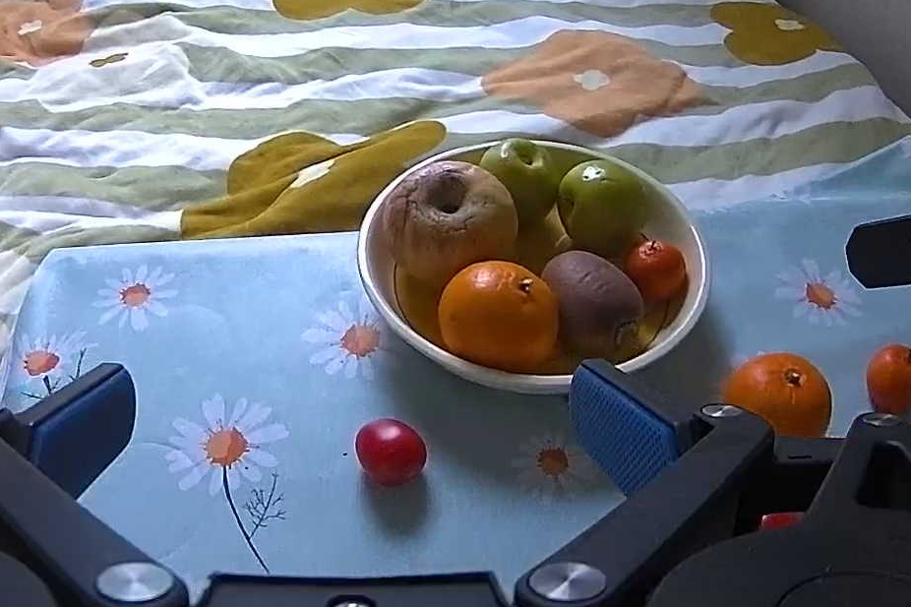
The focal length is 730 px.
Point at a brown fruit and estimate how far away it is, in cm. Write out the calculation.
Position in the image: (448, 217)
Edges: (387, 245), (509, 193)
Apparent span = sqrt((509 - 387)^2 + (245 - 193)^2) = 133 px
Real span ≈ 7.1 cm
Depth = focal length * real span / apparent span = 730 * 7.1 / 133 = 39.0 cm
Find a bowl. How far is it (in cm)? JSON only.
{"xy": [666, 221], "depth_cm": 41.3}
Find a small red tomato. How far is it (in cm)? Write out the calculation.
Position in the image: (393, 453)
Edges: (375, 420), (406, 481)
Apparent span = sqrt((406 - 375)^2 + (481 - 420)^2) = 68 px
Real span ≈ 3.2 cm
Depth = focal length * real span / apparent span = 730 * 3.2 / 68 = 34.4 cm
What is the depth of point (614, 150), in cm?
81.0
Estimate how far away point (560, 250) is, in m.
0.425
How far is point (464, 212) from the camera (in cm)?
37.9
